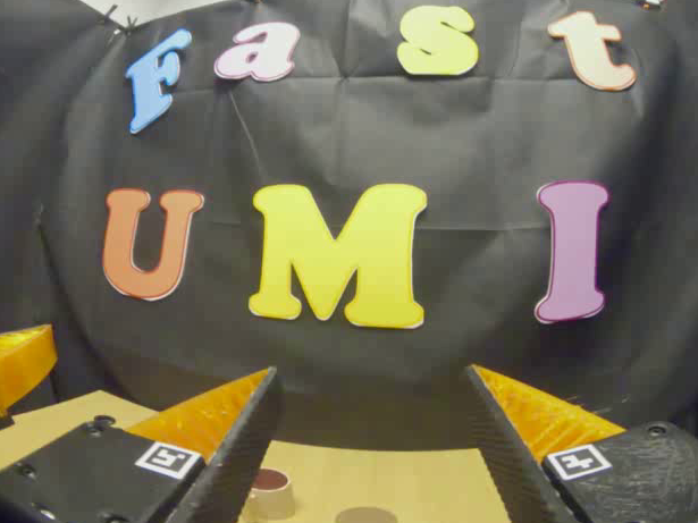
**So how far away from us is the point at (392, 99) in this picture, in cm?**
82.0 cm

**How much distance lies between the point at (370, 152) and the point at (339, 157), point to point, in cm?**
7.1 cm

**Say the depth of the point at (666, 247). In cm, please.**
62.2 cm

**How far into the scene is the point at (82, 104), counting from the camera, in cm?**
86.6 cm

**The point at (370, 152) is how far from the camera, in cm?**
78.6 cm

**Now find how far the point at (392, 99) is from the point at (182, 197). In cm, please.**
59.6 cm

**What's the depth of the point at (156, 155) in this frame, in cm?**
86.8 cm

